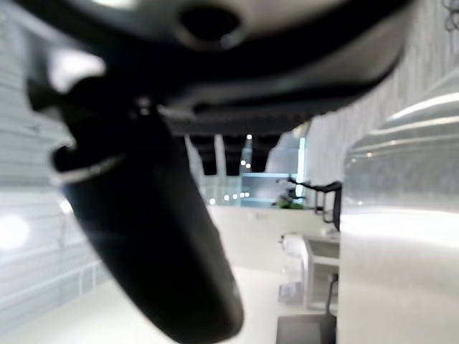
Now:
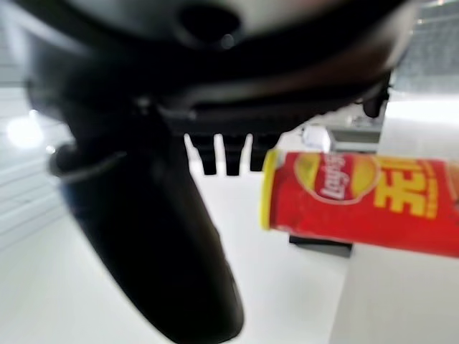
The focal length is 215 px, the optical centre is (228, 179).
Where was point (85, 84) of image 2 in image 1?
on the gripper
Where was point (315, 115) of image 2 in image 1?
on the gripper
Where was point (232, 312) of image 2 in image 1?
on the gripper
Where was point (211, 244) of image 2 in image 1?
on the gripper
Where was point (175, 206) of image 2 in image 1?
on the gripper
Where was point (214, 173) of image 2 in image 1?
on the gripper
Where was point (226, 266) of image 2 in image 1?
on the gripper
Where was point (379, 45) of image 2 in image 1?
on the gripper
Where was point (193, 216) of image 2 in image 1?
on the gripper
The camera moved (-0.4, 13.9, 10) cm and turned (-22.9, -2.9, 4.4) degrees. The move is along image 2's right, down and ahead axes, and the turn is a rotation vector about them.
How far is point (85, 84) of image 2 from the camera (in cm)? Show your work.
Same point in image 1: it moves with the camera, so can't triangulate
Estimated depth ≈ 4.6 cm
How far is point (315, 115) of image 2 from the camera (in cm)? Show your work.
Same point in image 1: it moves with the camera, so can't triangulate
Estimated depth ≈ 6.1 cm
